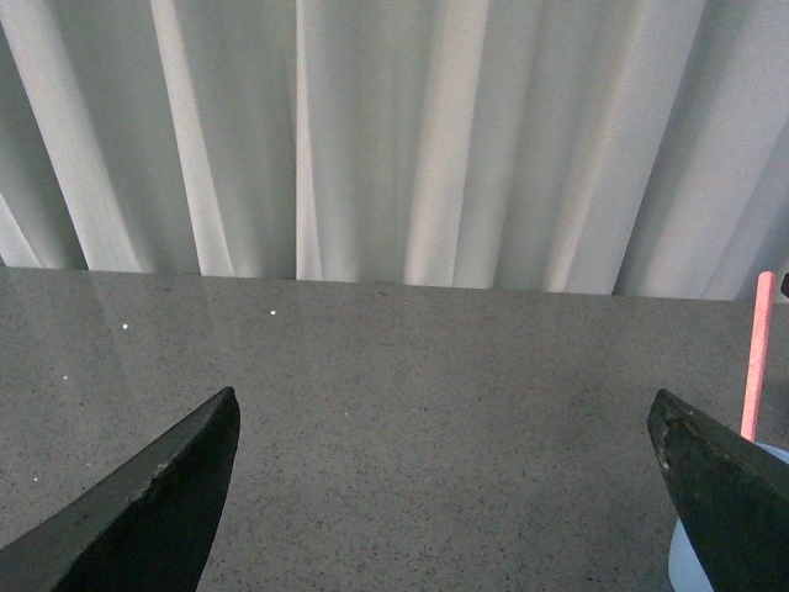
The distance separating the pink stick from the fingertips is 35 centimetres.
